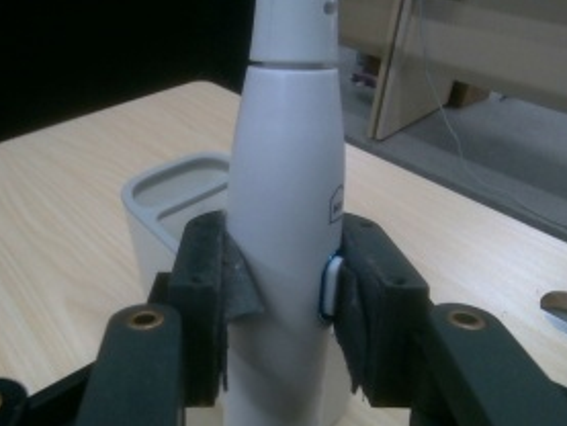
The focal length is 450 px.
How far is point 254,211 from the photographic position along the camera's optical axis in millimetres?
88

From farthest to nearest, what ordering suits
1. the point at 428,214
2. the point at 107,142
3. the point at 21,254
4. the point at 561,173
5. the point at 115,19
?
the point at 561,173
the point at 115,19
the point at 107,142
the point at 428,214
the point at 21,254

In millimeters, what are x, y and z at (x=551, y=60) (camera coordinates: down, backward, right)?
(-473, -1470, 825)

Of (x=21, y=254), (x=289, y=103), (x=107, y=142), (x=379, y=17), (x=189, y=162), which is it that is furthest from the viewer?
(x=379, y=17)

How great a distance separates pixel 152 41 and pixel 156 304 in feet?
3.567

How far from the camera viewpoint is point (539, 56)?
1.486 meters

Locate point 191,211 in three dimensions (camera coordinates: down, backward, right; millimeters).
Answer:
(-1, -250, -53)

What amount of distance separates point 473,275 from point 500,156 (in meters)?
1.857

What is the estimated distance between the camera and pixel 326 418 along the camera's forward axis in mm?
244

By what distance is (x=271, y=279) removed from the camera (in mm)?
91

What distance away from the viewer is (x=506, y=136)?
2.204m

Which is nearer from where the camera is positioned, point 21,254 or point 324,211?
point 324,211

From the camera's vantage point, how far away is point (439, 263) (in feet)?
1.279

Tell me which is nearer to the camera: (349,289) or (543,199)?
(349,289)

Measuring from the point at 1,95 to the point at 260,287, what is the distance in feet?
2.836

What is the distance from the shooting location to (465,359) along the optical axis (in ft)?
0.207

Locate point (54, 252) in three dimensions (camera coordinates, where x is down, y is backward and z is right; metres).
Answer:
(0.034, -0.358, -0.194)

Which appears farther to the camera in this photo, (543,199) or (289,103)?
(543,199)

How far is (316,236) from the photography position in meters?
0.090

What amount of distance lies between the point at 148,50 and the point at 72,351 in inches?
35.52

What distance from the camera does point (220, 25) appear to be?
1212 millimetres

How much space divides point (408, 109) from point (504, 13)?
59.8 centimetres

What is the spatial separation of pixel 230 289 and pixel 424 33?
5.851 ft
